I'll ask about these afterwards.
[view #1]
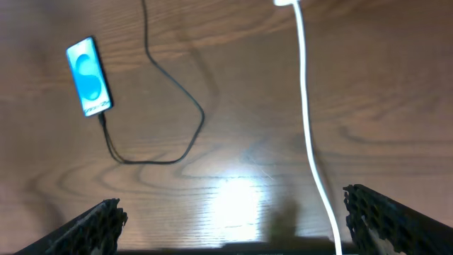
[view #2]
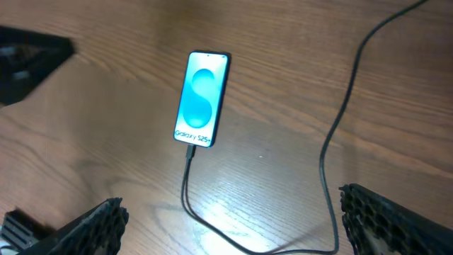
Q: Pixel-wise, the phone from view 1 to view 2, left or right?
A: right
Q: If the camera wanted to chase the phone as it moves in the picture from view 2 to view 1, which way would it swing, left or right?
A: left
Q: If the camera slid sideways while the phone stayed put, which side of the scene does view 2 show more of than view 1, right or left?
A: left
